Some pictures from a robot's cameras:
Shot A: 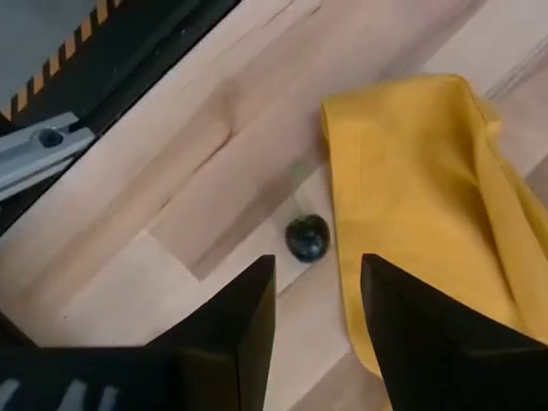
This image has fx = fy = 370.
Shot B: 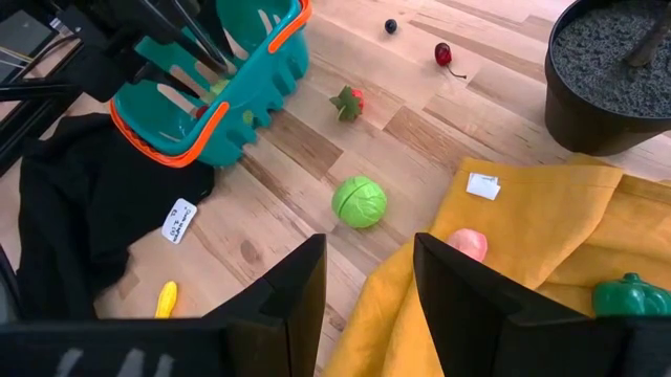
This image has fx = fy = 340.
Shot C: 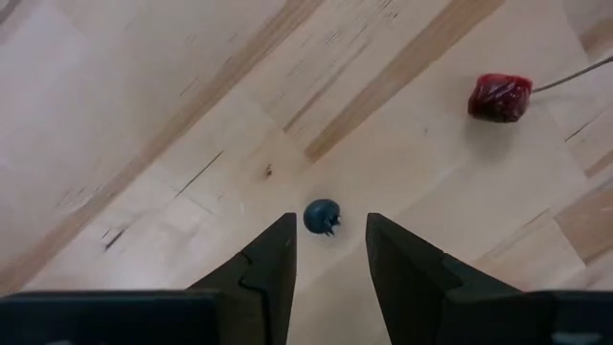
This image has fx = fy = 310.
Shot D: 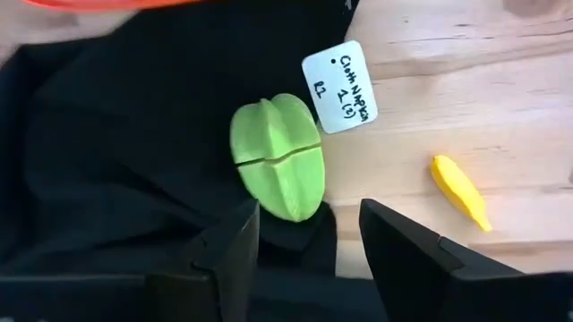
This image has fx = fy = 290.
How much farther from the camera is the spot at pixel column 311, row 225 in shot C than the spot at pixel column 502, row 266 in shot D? 64 millimeters
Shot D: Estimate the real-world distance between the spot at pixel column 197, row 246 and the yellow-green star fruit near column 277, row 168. 91 millimeters
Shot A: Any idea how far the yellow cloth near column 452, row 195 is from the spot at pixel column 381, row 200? 39 millimeters
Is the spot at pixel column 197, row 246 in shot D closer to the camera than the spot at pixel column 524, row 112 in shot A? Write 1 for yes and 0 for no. 1
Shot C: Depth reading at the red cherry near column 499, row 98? 110 millimeters
